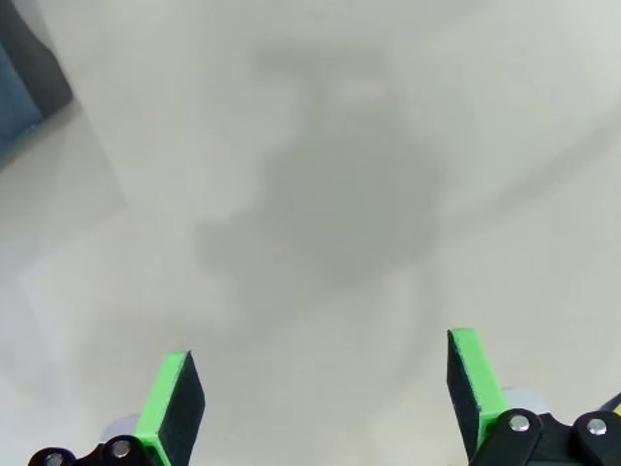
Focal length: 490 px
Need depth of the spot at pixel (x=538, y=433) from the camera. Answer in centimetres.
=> 8.8 cm
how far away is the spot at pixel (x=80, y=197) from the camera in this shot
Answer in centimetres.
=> 30.4 cm
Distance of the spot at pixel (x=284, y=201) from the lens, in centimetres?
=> 31.1 cm
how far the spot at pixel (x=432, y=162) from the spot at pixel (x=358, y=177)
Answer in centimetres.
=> 5.1 cm
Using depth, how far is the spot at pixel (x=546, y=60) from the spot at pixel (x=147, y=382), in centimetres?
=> 36.9 cm
